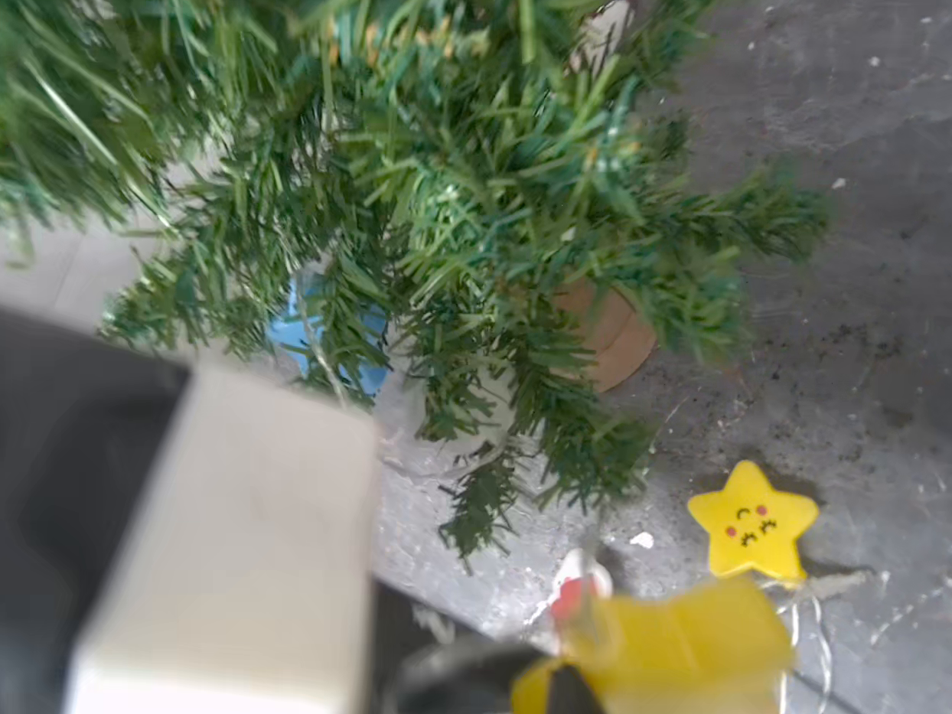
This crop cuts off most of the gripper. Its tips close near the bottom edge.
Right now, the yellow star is 9.0 in from the gripper tips.
